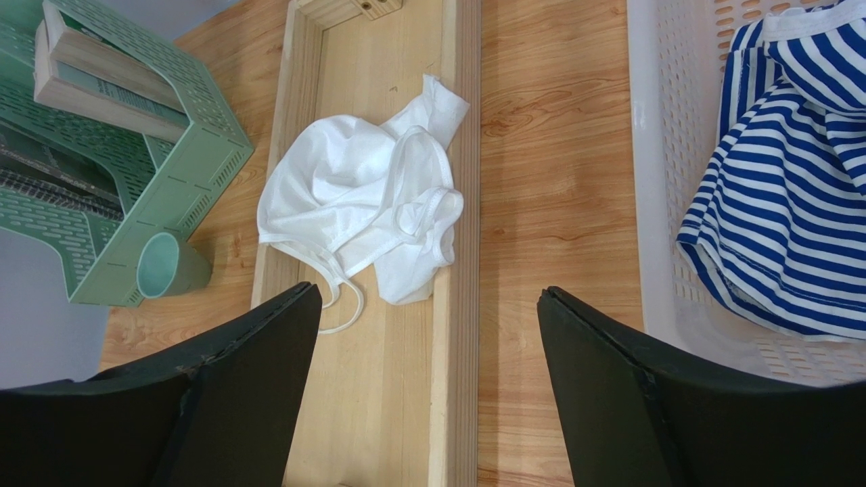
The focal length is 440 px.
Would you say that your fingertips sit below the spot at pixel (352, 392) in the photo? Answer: No.
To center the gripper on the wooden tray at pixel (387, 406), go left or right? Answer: I'm going with left.
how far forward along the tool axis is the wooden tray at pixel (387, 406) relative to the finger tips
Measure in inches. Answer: That'd be 2.1 inches.
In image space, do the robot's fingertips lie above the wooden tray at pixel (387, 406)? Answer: Yes.
